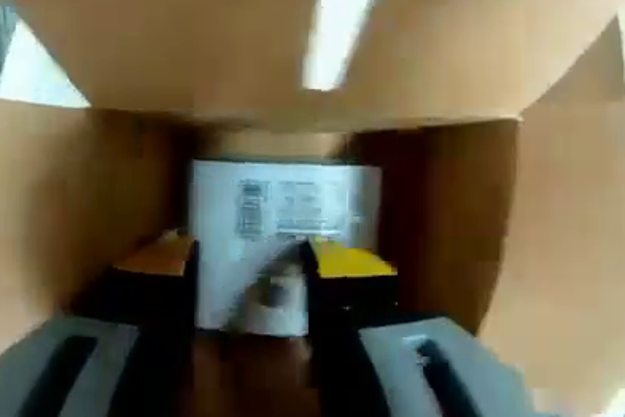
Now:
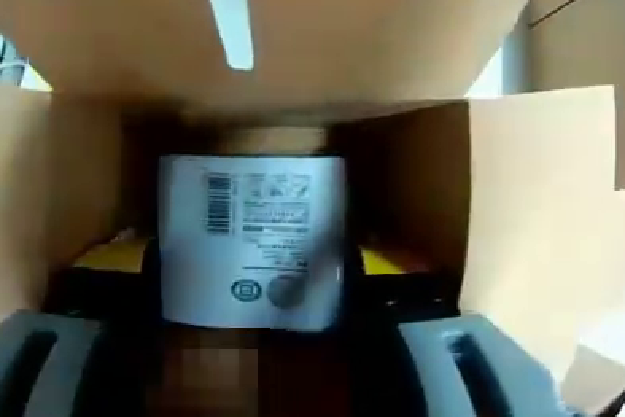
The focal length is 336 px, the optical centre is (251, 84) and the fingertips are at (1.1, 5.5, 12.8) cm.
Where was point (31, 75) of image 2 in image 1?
[11, 89]
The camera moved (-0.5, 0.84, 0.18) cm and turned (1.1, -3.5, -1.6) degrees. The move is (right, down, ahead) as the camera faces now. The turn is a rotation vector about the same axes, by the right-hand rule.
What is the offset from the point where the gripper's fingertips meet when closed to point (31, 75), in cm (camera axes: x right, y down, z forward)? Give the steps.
Match in image 1: (11, 89)
Lens distortion: too large to triangulate
Estimated depth: about 16.2 cm
Right of the camera: about -12.6 cm
Down from the camera: about -0.5 cm
From the fingertips = (right, down, depth) - fingertips = (-12.6, -0.5, 16.2) - (1.1, 5.5, 12.8) = (-13.7, -6.0, 3.4) cm
Between the fingers? no
